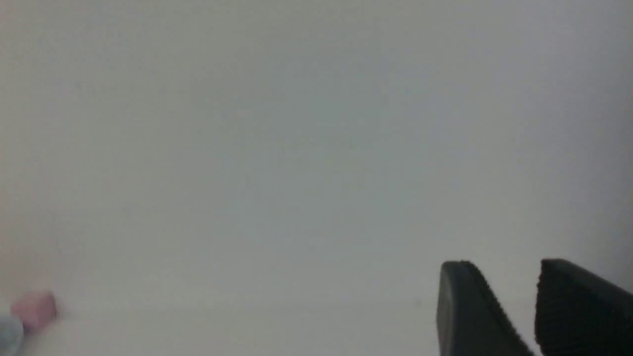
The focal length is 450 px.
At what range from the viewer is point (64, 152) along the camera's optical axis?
1.828 ft

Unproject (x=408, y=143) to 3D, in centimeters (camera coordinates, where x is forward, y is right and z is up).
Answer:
(53.1, 10.8, 4.1)

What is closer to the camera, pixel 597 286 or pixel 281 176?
pixel 597 286

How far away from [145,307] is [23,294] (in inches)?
6.50

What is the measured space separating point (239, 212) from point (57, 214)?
0.231 meters

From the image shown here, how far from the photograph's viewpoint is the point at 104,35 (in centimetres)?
51.3

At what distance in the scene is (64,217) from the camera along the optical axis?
0.582m

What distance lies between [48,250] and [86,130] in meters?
0.175

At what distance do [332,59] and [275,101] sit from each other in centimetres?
8.0

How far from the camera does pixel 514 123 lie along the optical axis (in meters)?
0.516

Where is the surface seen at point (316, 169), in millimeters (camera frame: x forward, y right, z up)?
(547, 0, 10)

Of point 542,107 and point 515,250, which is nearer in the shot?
point 542,107

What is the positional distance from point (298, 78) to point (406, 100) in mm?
124

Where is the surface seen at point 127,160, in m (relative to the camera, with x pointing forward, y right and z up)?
(0.557, -0.230, 0.022)

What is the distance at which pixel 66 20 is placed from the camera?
511 mm

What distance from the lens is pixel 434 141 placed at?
52.8 cm

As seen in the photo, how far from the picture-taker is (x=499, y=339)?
7.8cm

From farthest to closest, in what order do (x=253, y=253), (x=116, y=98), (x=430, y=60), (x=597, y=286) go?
1. (x=253, y=253)
2. (x=116, y=98)
3. (x=430, y=60)
4. (x=597, y=286)

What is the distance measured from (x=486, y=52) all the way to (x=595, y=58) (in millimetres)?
119

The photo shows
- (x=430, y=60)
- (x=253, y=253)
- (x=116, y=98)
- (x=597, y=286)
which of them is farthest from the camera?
(x=253, y=253)

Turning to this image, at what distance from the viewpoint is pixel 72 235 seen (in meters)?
0.590

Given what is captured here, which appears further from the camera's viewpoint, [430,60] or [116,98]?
[116,98]

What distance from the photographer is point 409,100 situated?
0.513 meters
